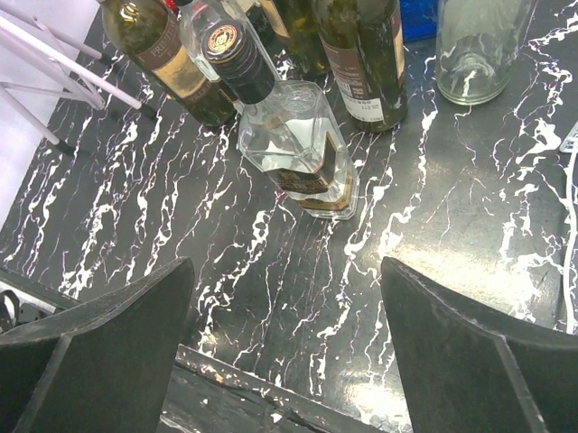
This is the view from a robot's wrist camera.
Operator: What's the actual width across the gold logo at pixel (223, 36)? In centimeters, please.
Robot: Best guess: 1.8 centimeters.
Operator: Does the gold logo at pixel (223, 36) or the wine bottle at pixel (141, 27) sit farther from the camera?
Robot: The wine bottle is more distant.
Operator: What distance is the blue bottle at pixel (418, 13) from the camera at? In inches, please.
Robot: 16.9 inches, roughly.
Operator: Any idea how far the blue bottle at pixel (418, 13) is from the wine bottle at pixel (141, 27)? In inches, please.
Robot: They're about 12.8 inches apart.
